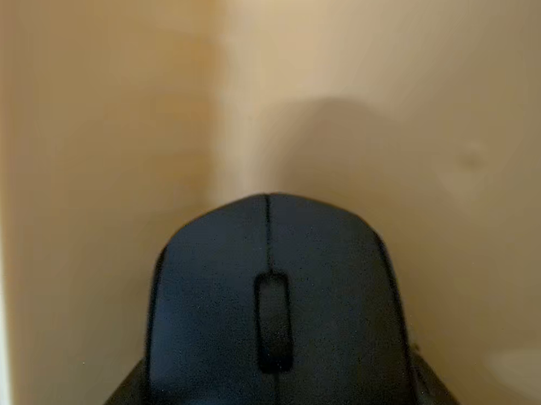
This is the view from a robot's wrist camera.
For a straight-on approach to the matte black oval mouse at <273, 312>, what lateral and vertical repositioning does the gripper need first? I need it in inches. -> Left by 0.0 in, up by 1.2 in
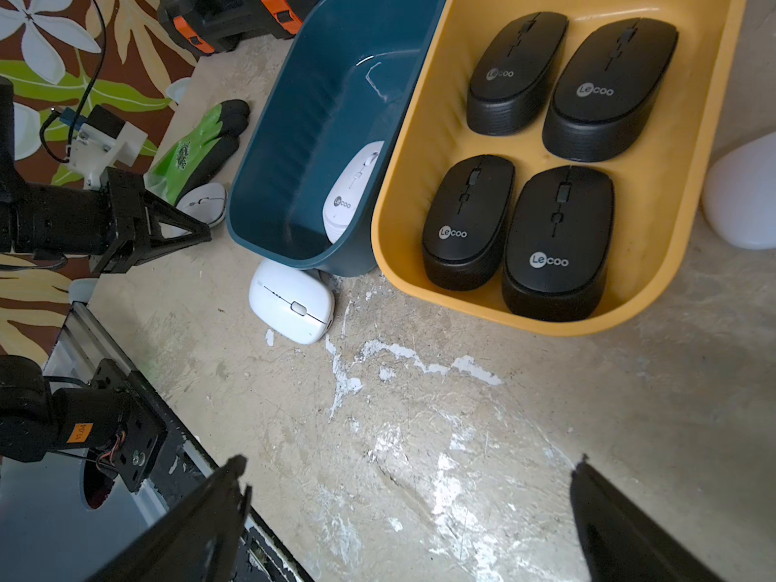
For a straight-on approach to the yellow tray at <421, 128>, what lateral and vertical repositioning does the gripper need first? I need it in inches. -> Right by 0.5 in, up by 3.2 in
